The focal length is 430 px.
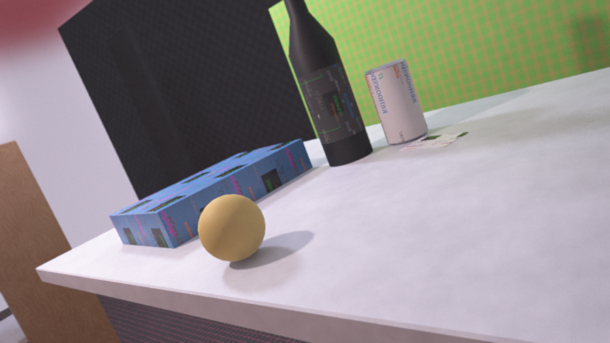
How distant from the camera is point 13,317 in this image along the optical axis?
1815 millimetres

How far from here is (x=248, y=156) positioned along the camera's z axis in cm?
78.2

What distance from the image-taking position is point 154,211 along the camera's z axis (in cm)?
57.0

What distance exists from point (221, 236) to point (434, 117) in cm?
51.2

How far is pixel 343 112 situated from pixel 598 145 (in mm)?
351

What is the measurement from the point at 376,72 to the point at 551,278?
1.502ft

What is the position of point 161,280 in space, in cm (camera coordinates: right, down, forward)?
(-15.5, 11.8, 46.5)

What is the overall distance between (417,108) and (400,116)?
3.0 cm

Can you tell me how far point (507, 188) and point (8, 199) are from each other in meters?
1.554

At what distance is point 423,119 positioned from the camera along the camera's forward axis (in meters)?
0.660

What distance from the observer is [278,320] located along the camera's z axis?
0.321 m

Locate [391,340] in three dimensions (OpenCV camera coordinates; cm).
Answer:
(5.0, 9.7, 24.8)

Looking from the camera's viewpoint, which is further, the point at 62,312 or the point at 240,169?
the point at 62,312

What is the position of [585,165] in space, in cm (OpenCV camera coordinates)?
(22.5, -0.5, 34.5)

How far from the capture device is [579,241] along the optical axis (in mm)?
251

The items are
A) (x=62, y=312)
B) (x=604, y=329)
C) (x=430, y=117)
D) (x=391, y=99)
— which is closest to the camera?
(x=604, y=329)

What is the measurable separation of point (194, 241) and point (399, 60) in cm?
39.2

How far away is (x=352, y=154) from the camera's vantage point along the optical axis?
2.193ft

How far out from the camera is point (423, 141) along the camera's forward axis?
627 mm

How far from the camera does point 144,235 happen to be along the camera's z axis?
0.630 metres

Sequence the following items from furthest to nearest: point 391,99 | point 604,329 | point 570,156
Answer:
1. point 391,99
2. point 570,156
3. point 604,329

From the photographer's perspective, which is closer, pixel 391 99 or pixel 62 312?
pixel 391 99
